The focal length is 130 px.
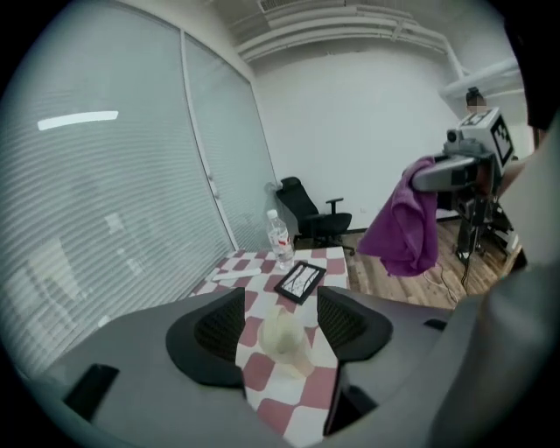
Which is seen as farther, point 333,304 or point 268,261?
point 268,261

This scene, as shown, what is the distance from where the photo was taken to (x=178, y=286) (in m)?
0.44

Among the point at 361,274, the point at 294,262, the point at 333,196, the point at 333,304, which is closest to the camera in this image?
the point at 333,304

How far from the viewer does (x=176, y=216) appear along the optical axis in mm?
483

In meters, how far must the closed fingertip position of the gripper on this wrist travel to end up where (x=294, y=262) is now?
0.43

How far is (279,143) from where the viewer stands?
153.3 centimetres

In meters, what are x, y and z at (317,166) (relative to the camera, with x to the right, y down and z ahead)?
(0.459, -0.722, 1.596)

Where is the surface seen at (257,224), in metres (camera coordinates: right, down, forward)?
(-0.203, 0.017, 1.109)

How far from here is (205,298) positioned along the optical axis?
0.219ft

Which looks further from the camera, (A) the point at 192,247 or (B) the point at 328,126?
(B) the point at 328,126

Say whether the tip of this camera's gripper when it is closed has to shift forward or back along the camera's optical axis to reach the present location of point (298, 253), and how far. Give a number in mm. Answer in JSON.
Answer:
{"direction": "forward", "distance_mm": 466}

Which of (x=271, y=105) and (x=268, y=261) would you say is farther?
(x=271, y=105)

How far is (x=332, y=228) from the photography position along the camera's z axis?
1.35 m

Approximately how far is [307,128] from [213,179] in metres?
1.38

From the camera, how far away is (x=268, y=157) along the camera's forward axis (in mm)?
1516

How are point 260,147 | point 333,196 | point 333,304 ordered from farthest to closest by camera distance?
point 333,196, point 260,147, point 333,304

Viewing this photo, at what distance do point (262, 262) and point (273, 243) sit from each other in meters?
0.18

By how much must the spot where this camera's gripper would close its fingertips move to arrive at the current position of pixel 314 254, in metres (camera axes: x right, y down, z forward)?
(0.133, 0.083, 0.436)

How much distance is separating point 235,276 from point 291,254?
263 millimetres

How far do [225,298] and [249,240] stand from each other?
92.5 centimetres

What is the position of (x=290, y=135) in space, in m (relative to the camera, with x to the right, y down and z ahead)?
(0.106, -1.098, 1.476)

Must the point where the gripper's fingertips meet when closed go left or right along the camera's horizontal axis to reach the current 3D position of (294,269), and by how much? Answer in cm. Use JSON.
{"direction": "right", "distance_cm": 4.0}

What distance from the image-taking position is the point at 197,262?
0.55 metres

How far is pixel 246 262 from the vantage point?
0.61 meters

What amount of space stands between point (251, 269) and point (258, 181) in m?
0.90

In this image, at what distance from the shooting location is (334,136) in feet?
4.62

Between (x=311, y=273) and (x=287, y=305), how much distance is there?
0.14m
